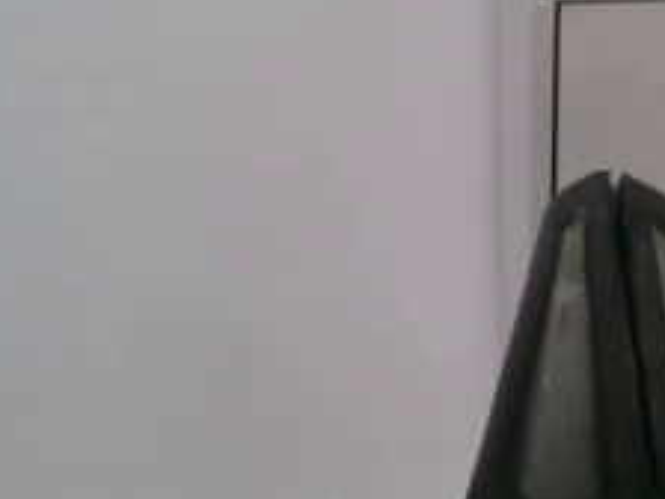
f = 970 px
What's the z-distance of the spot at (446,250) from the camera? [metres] 0.743 metres
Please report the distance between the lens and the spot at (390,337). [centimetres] 80.0 centimetres
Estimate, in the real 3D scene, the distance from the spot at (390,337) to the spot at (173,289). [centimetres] 17.2 centimetres
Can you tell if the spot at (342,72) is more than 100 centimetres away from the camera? No
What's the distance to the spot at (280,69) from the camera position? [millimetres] 673 millimetres
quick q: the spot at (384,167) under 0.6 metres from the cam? No
